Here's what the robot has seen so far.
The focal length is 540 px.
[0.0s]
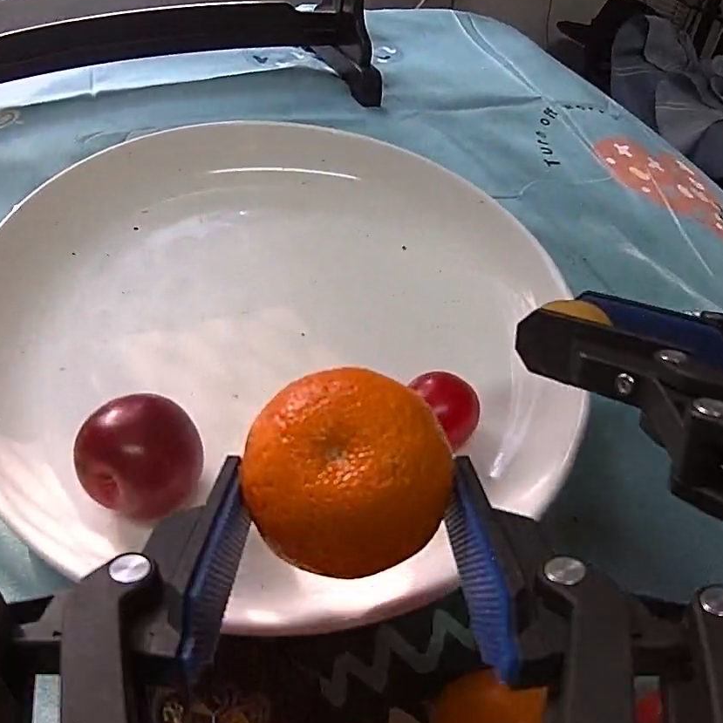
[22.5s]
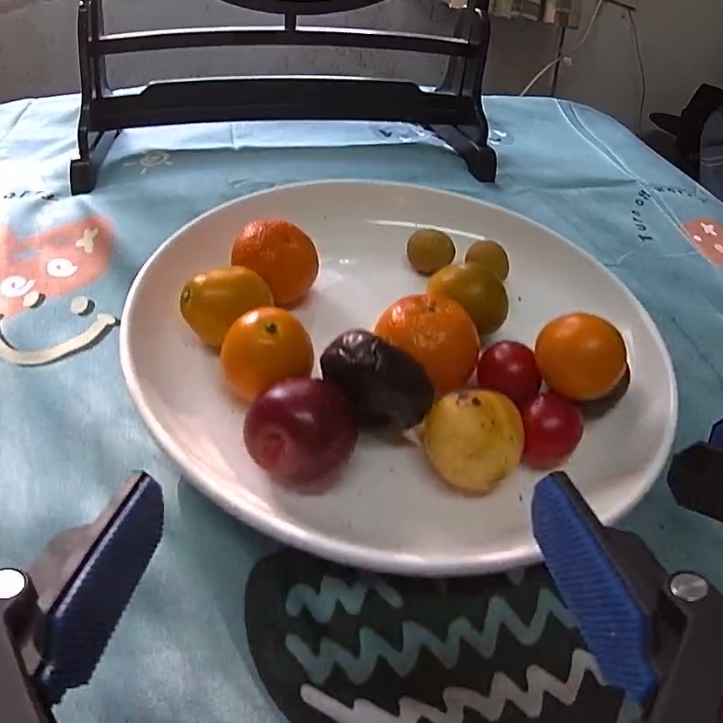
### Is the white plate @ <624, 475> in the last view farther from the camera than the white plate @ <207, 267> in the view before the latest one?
no

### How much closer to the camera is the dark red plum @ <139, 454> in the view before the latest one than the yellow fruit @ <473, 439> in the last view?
4.1cm

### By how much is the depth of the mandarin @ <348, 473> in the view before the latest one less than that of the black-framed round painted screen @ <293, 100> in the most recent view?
34.6cm

